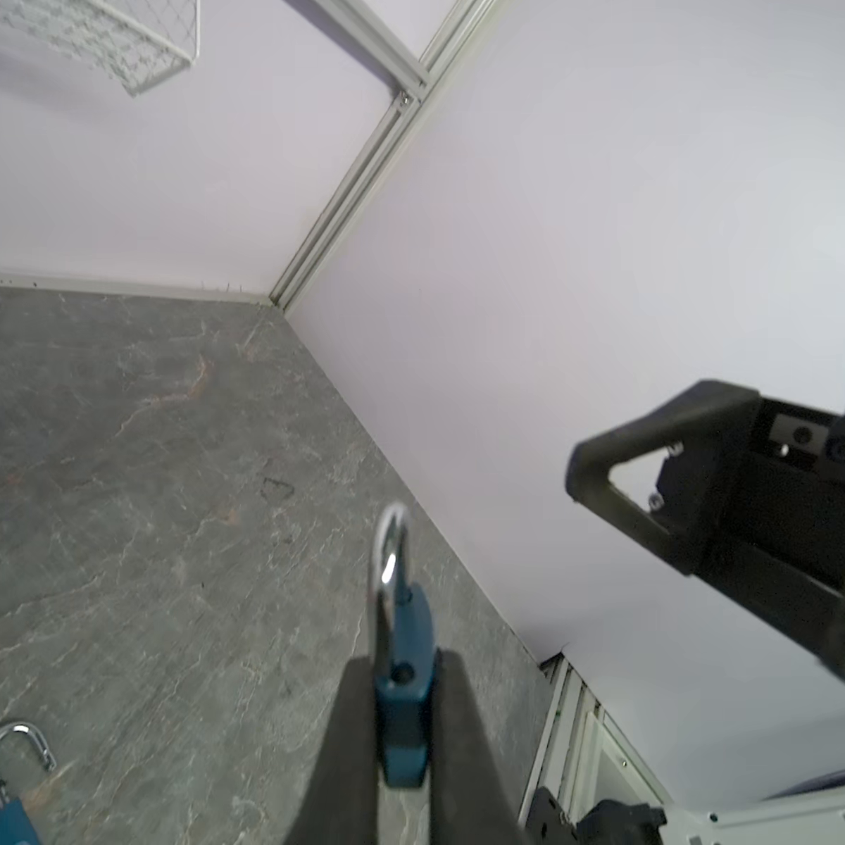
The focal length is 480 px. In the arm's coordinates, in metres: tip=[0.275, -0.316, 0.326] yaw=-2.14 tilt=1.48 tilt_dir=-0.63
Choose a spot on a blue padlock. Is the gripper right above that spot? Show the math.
Blue padlock: at (404, 720)
Spot straight below the gripper: (389, 690)
Offset right in the picture ~ -0.006 m (as if seen from straight overhead; perspective puts the point's pixel right of the landing spot)
Offset up in the picture ~ -0.011 m
Picture right, in the arm's axes = (cos(yaw), sin(yaw)) = (cos(-2.14), sin(-2.14)) = (-0.539, -0.842)
Picture up, in the arm's axes = (-sin(yaw), cos(yaw)) = (0.842, -0.539)
Move = offset right * picture right + offset up * picture up = -0.006 * (-0.539, -0.842) + (-0.011) * (0.842, -0.539) = (-0.006, 0.011) m
Target = tip + move = (0.275, -0.316) + (-0.006, 0.011) = (0.269, -0.305) m
Distance to move = sqrt((-0.006)**2 + 0.011**2) = 0.013 m
Lined up (within 0.02 m)? 0.013 < 0.02, so yes
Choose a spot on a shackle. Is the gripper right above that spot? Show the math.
Shackle: at (386, 558)
Spot straight below the gripper: (389, 690)
Offset right in the picture ~ -0.015 m
Offset up in the picture ~ 0.011 m
Picture right, in the arm's axes = (cos(yaw), sin(yaw)) = (cos(-2.14), sin(-2.14)) = (-0.539, -0.842)
Picture up, in the arm's axes = (-sin(yaw), cos(yaw)) = (0.842, -0.539)
Move = offset right * picture right + offset up * picture up = -0.015 * (-0.539, -0.842) + 0.011 * (0.842, -0.539) = (0.017, 0.007) m
Target = tip + move = (0.275, -0.316) + (0.017, 0.007) = (0.292, -0.309) m
Distance to move = sqrt(0.017**2 + 0.007**2) = 0.018 m
Lined up (within 0.02 m)? 0.018 < 0.02, so yes
